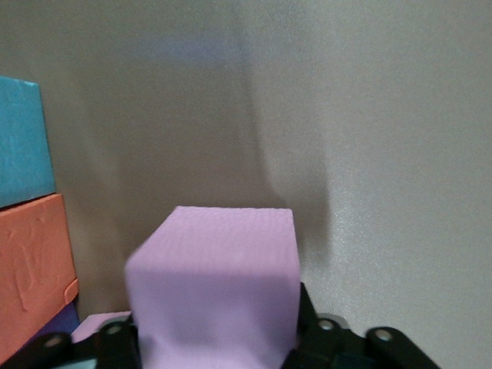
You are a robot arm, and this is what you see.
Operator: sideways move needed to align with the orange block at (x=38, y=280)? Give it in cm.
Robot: 9.3 left
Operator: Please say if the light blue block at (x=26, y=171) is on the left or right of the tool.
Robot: left
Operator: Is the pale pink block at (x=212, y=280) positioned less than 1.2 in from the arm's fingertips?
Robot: no
